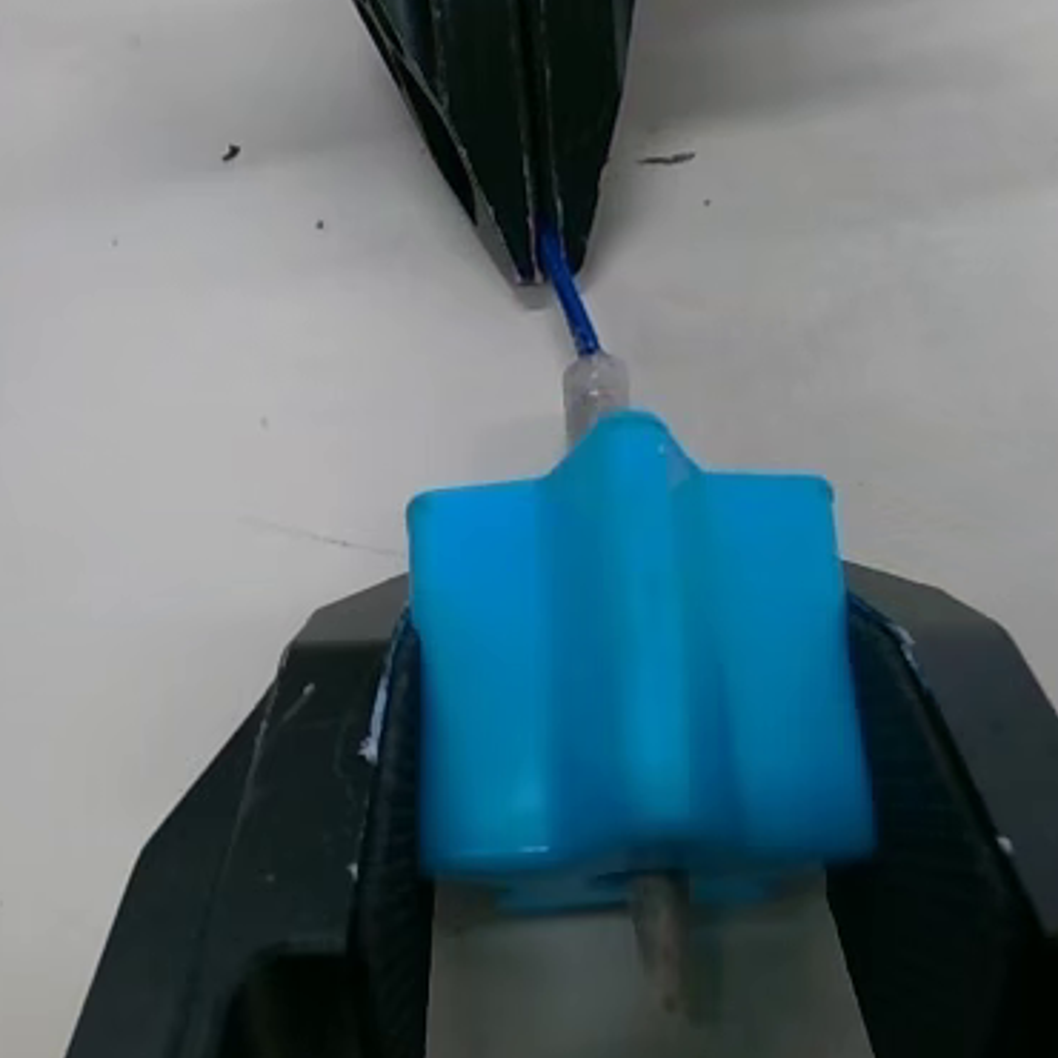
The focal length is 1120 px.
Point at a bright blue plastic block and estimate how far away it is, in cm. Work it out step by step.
Pixel: (630, 613)
Edges: (420, 668), (846, 645)
Size in pixels = √((846 − 420)² + (668 − 645)²) = 427 px
True size ≈ 3.0 cm
Depth = focal length × true size / size in pixels = 1120 × 3.0 / 427 = 7.9 cm
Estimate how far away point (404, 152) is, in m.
0.13
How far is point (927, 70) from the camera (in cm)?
13.3
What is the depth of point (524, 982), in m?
0.09
